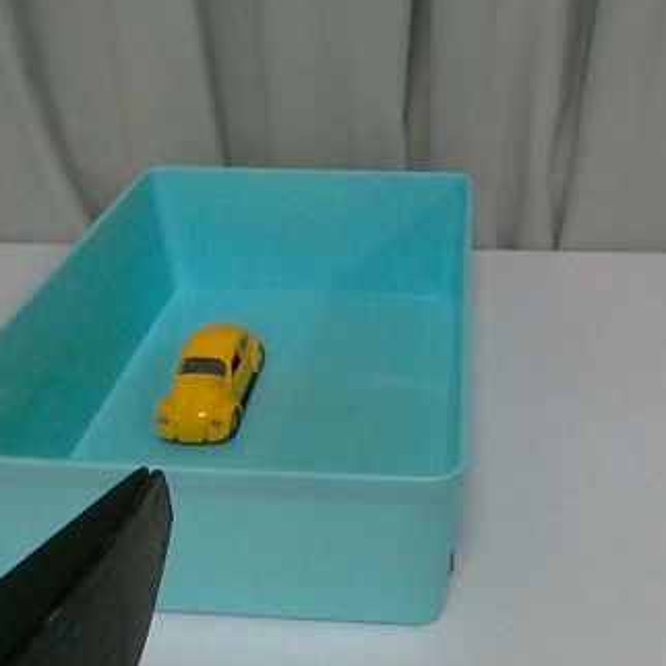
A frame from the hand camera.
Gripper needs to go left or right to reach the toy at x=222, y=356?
Left, as far as I can tell.

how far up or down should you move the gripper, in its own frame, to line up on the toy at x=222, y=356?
Move 20.2 centimeters down.

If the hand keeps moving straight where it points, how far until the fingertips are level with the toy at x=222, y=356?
The toy at x=222, y=356 is 32.9 centimeters ahead.

